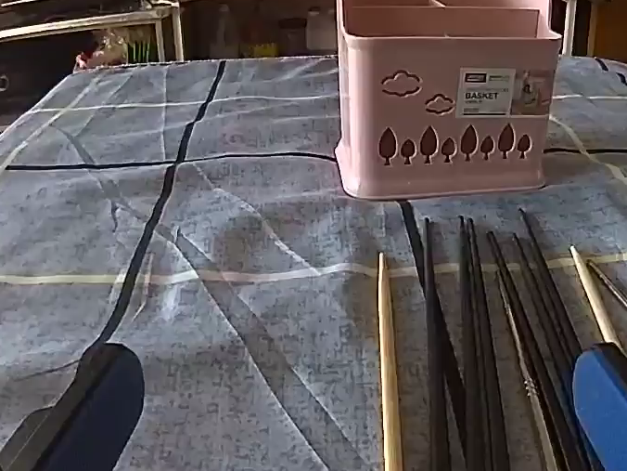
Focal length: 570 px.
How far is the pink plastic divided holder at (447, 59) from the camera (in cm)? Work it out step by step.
Actual size ≈ 14.5 cm
Edges: (339, 86), (552, 86)
Apparent size = 552 − 339 = 213 px
Distance from the camera = focal length × actual size / apparent size = 570 × 14.5 / 213 = 38.8 cm
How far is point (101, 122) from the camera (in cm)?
51.8
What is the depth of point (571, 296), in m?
0.29
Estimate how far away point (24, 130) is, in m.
0.50
